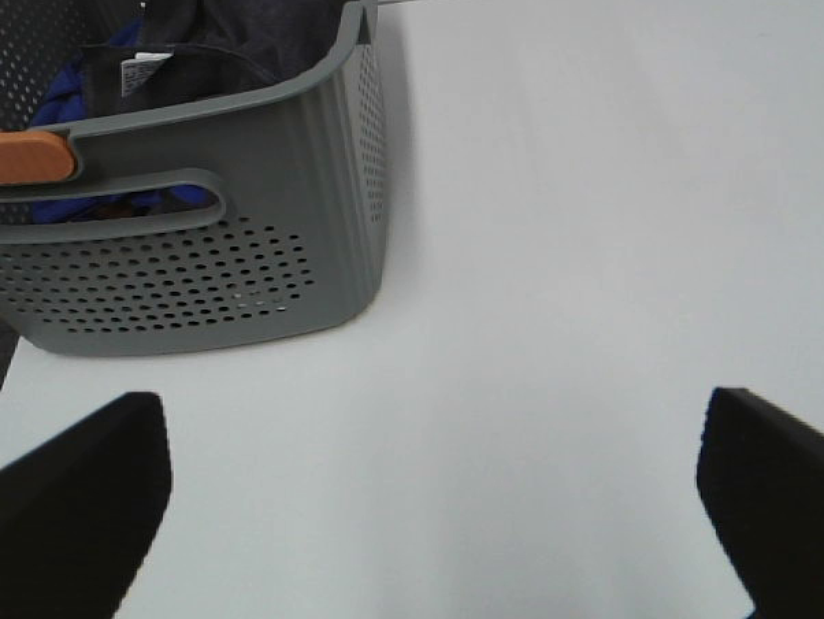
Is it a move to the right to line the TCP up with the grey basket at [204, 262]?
no
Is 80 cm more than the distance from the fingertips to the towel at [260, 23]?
yes
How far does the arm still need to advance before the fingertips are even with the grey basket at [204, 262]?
around 0.234 m
